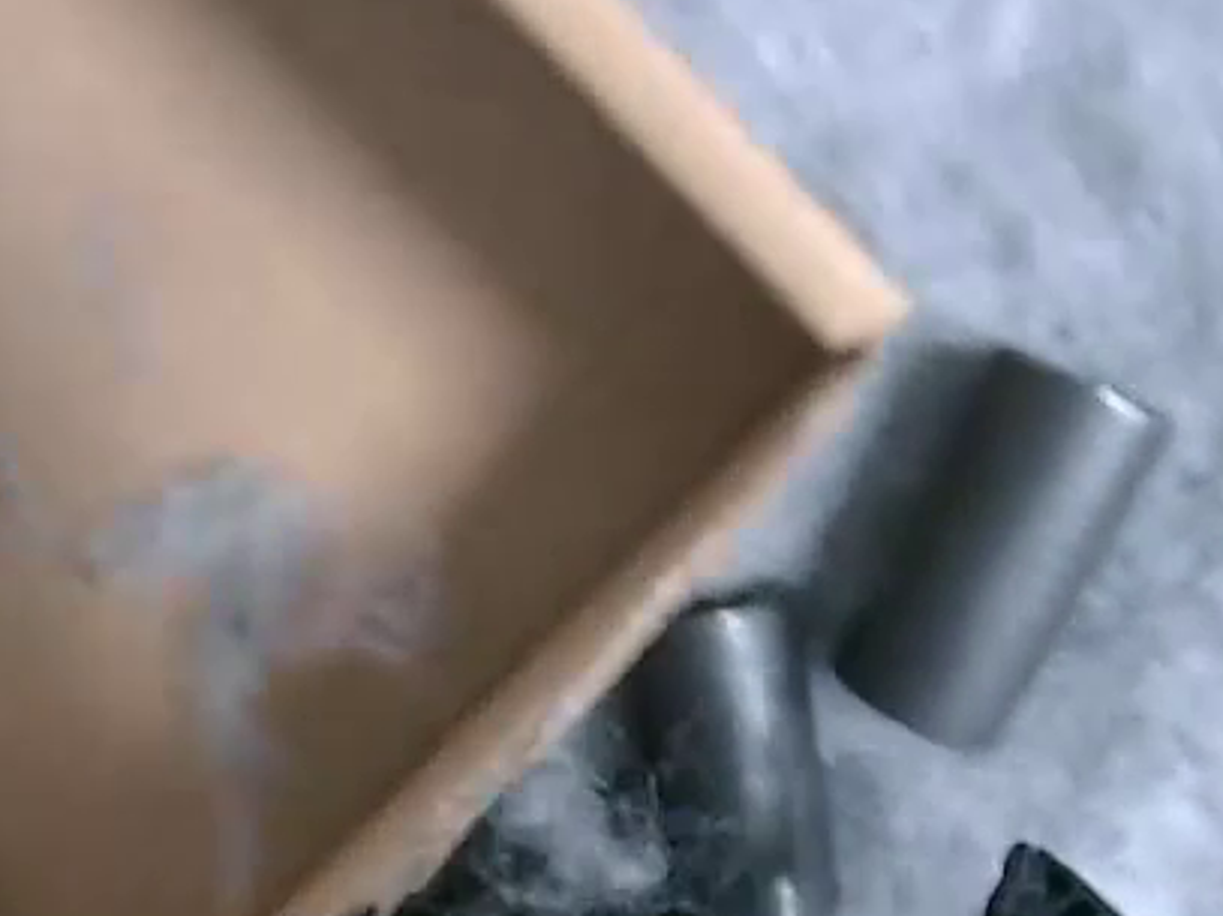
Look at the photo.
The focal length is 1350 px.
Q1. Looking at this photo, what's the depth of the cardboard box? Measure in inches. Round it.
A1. 5

